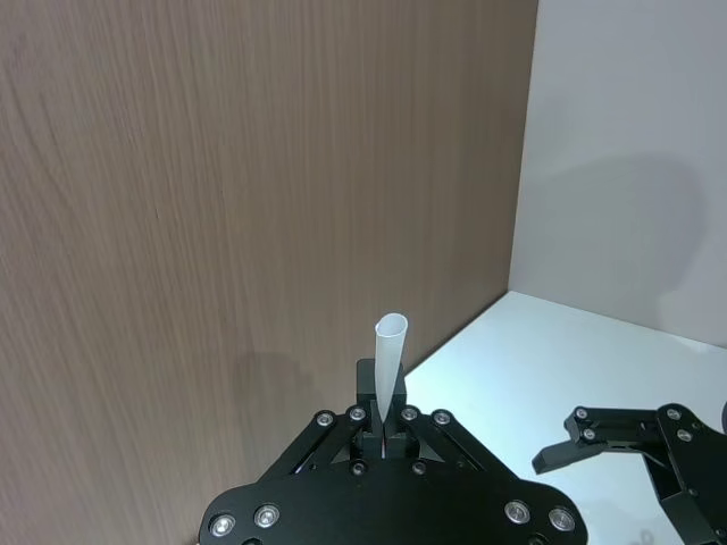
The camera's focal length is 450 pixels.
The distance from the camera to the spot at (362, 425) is 16 centimetres.
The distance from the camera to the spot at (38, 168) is 23 centimetres.
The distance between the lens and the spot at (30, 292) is 24 centimetres.
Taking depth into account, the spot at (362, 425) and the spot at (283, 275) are 25 centimetres apart.
